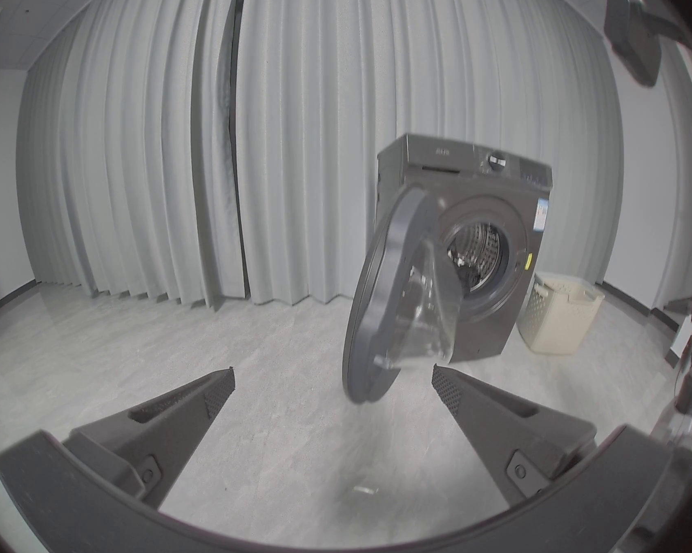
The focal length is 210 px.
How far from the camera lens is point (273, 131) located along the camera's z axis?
0.870 meters

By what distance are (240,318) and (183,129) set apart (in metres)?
1.045

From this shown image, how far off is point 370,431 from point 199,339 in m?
0.898

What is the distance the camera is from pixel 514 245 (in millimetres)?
646

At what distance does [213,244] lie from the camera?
107.4cm

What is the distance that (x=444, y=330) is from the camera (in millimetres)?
341

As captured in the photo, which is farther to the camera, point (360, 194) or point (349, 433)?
point (360, 194)

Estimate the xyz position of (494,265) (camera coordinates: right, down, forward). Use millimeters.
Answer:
(588, -35, 747)

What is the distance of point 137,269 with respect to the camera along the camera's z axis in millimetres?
981

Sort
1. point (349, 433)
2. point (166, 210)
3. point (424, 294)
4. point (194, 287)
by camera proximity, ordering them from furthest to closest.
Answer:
point (194, 287) → point (166, 210) → point (349, 433) → point (424, 294)

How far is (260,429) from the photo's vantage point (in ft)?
1.862

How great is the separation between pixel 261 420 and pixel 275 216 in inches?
36.64

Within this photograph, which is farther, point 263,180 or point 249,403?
point 263,180

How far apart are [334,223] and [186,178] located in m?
0.808

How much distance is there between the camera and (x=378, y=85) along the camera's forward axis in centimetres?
84.6

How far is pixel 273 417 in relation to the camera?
615 millimetres

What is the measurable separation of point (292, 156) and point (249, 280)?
2.420 feet

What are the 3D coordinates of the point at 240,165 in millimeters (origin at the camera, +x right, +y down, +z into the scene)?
(-520, -555, 895)

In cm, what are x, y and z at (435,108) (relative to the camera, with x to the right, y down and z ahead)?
(48.6, -86.6, 87.6)

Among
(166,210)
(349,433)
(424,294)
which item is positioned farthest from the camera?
(166,210)

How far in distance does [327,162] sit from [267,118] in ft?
1.251

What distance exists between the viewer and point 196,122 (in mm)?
729
